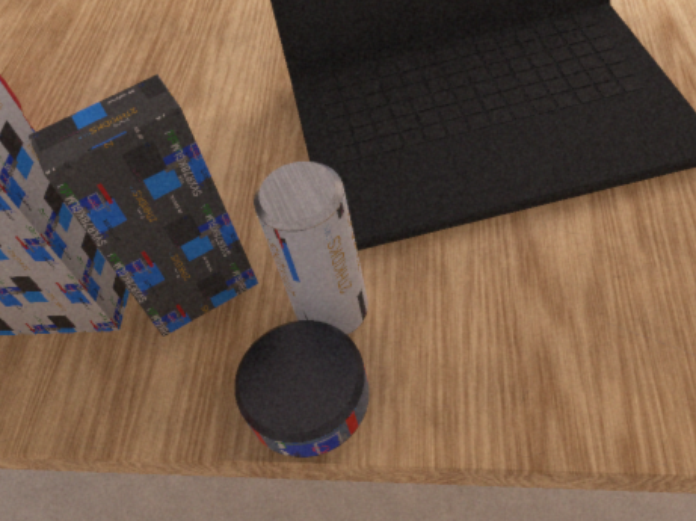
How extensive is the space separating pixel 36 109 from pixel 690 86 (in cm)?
62.3

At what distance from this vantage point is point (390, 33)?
0.619 m

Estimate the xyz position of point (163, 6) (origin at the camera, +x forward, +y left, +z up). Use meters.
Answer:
(0.761, 0.212, 0.292)

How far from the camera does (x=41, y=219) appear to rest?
1.352 ft

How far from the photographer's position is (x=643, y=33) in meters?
0.620

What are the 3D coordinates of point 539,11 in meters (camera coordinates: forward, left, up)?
(0.628, -0.180, 0.235)

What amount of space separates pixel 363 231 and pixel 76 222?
20.7cm

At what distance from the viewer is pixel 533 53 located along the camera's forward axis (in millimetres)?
607

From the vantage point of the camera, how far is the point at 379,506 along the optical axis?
43.95 inches

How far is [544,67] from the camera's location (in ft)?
1.952

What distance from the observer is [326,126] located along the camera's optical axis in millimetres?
590

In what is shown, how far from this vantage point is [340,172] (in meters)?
0.555

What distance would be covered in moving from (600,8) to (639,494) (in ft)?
2.574

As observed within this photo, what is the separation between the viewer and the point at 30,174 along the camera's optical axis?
1.323ft

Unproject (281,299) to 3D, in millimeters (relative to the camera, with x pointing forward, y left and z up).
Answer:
(504, 50, -30)
